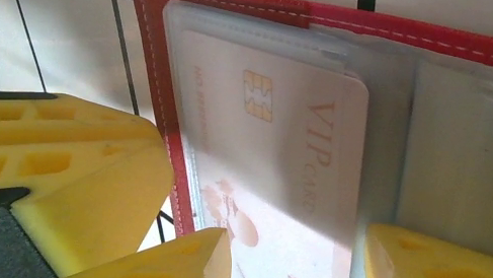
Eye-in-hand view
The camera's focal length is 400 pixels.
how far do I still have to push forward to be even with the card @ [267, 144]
Approx. 14 mm
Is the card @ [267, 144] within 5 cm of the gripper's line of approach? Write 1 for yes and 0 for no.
1
